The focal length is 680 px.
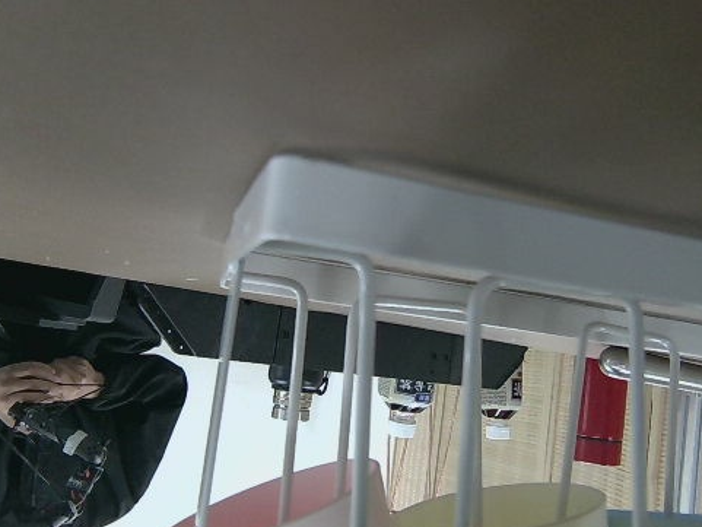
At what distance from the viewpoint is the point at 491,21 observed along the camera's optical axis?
2.59 inches

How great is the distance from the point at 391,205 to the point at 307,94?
3.1 centimetres

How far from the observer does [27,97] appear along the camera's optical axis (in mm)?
108

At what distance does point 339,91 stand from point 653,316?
0.23 meters

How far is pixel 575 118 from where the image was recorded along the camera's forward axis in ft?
0.28

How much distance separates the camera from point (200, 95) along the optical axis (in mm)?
97

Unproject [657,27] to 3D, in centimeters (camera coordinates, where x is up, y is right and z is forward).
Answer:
(2.2, 2.9, 6.3)

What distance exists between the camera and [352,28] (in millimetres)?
72

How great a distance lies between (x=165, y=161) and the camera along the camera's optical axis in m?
0.14

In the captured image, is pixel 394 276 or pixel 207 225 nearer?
pixel 207 225

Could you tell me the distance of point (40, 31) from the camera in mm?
83

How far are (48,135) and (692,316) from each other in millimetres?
235

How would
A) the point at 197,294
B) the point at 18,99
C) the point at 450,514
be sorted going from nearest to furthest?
1. the point at 18,99
2. the point at 450,514
3. the point at 197,294

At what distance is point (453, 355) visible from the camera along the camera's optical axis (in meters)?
0.63

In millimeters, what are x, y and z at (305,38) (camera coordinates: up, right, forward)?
(25, -5, 75)

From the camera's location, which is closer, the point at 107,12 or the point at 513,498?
the point at 107,12

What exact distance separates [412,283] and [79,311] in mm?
314

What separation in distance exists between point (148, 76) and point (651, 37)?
0.205 ft

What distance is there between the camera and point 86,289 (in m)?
0.49

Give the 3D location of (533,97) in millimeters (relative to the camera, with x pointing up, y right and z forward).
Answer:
(20, 22, 82)

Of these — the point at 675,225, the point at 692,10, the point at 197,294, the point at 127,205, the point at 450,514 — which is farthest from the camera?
the point at 197,294

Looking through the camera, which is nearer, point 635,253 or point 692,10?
point 692,10

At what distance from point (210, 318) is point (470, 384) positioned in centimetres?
37.9
